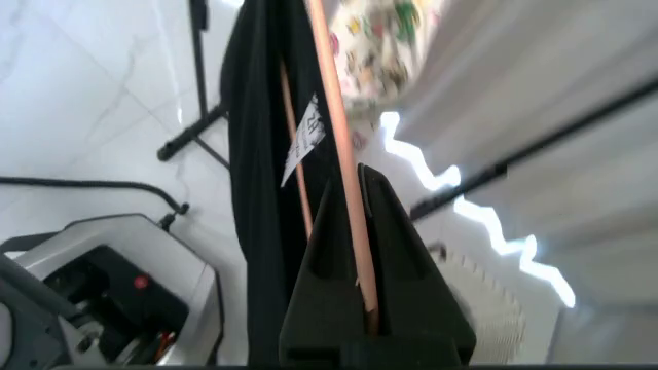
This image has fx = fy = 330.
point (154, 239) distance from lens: 81 centimeters
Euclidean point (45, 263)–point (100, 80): 73 centimeters
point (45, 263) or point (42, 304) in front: Point (42, 304)
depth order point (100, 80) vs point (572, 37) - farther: Point (100, 80)
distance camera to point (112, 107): 115 centimeters
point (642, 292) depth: 115 centimeters
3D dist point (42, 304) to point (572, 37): 112 centimeters
